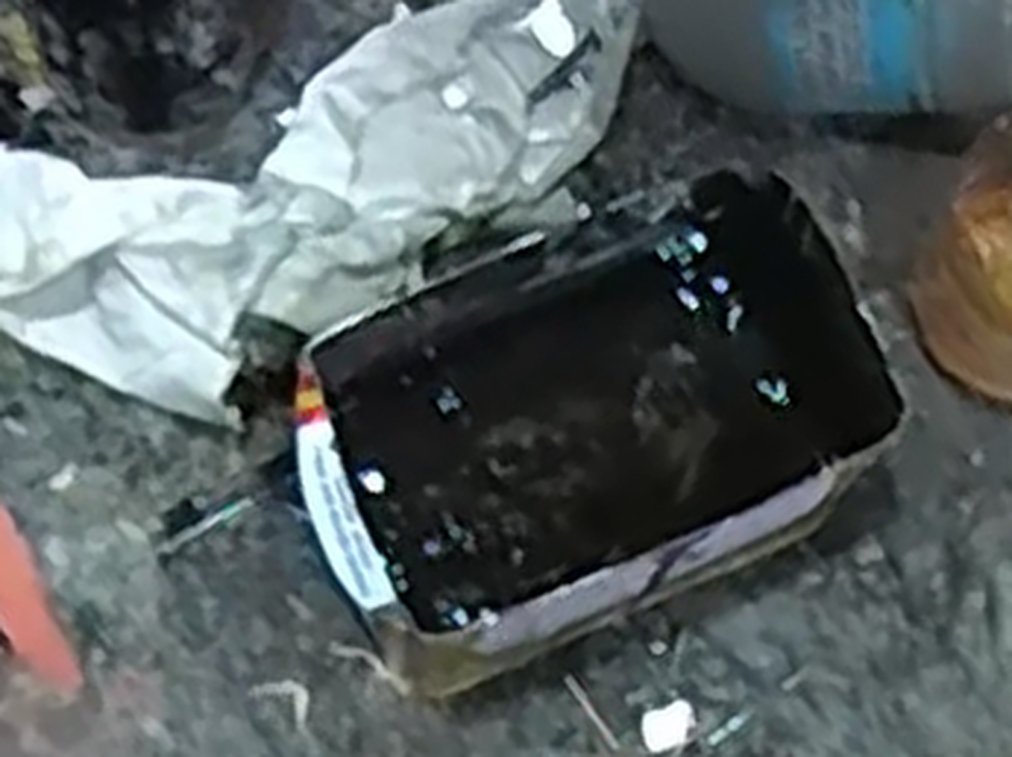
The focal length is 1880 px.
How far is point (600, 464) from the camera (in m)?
0.56
